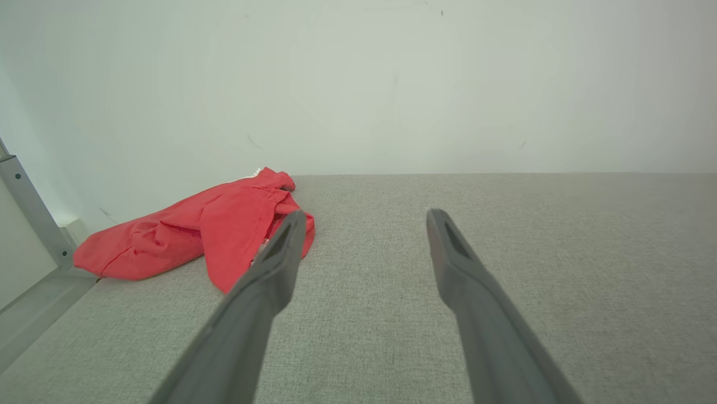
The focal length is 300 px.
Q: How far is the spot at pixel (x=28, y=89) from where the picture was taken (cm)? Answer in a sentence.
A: Seen from the camera, the spot at pixel (x=28, y=89) lies at a depth of 66.6 cm.
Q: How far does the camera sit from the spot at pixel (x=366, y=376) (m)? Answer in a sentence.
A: The z-distance from the camera to the spot at pixel (x=366, y=376) is 0.202 m.
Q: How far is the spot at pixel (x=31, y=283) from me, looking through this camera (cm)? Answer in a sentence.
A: The spot at pixel (x=31, y=283) is at a depth of 70.3 cm.
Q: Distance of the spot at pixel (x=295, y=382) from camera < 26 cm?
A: Yes
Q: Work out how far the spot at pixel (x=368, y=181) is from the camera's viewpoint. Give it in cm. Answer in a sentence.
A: The camera sees the spot at pixel (x=368, y=181) at a depth of 47.0 cm.
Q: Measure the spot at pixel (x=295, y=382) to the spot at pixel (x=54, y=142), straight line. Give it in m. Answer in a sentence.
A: The distance separating the spot at pixel (x=295, y=382) and the spot at pixel (x=54, y=142) is roughly 0.911 m.
